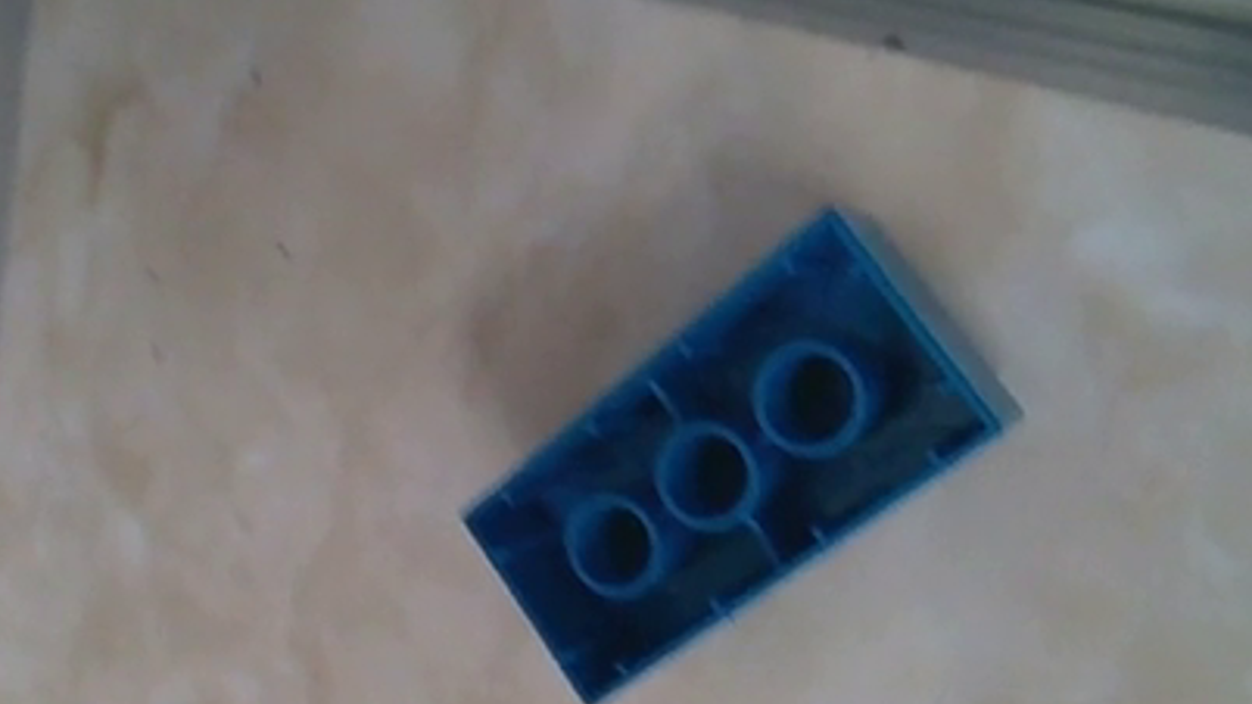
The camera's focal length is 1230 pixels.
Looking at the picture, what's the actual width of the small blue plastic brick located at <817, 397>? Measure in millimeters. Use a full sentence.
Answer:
To grasp the small blue plastic brick located at <817, 397>, the gripper must open about 31 mm.
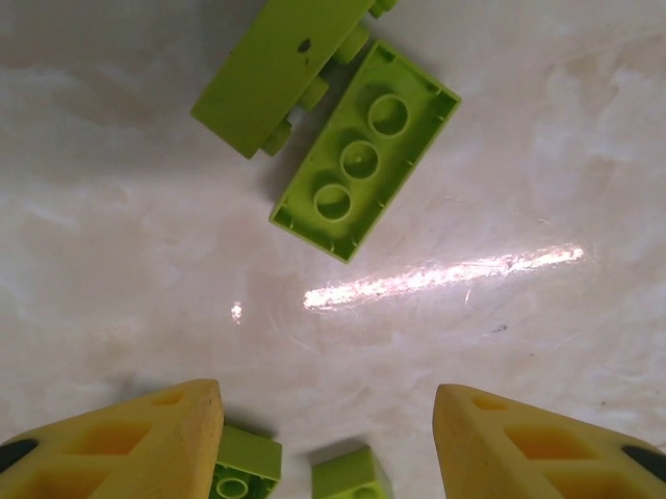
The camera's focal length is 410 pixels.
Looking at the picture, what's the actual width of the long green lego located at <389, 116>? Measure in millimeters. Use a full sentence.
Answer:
To grasp the long green lego located at <389, 116>, the gripper must open about 30 mm.
